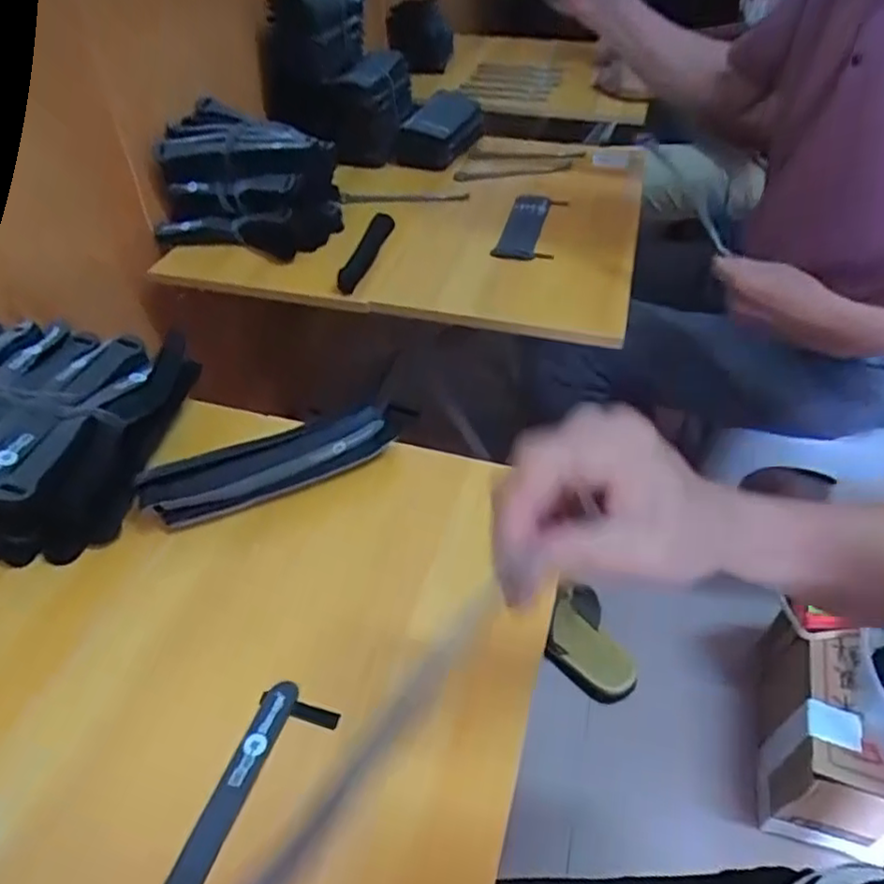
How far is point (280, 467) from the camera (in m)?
0.511
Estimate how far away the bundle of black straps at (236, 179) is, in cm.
84.4
